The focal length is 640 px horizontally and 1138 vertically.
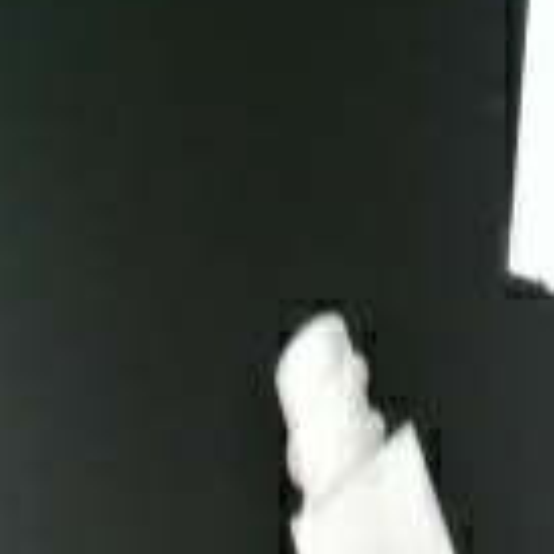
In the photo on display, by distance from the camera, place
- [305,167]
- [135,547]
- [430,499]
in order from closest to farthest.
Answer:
[430,499], [135,547], [305,167]

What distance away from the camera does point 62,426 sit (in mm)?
188

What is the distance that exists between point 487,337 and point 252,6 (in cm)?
10.2

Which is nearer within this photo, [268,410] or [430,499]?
[430,499]

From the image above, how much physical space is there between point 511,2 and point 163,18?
11.8 cm

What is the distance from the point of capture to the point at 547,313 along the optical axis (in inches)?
6.95

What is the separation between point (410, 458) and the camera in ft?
0.460

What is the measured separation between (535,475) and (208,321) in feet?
0.312

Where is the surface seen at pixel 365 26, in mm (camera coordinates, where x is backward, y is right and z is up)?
(-213, 30, 47)

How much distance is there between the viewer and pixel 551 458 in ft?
0.542

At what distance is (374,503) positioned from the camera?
0.455 ft

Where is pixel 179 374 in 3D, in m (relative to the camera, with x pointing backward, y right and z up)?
(-0.188, -0.028, -0.016)

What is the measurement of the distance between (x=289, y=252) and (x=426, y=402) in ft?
0.159

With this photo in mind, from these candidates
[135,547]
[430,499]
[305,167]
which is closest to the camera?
[430,499]

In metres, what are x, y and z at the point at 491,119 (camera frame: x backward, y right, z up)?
(-0.196, 0.067, 0.028)

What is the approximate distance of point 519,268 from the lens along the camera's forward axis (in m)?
0.181

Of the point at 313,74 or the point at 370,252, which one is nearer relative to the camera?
the point at 370,252

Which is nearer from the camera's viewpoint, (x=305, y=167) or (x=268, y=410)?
(x=268, y=410)

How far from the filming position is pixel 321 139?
0.203 meters

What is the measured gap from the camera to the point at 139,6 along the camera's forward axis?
22.9 centimetres

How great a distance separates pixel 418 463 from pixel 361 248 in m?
0.059

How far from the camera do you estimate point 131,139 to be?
21.3cm
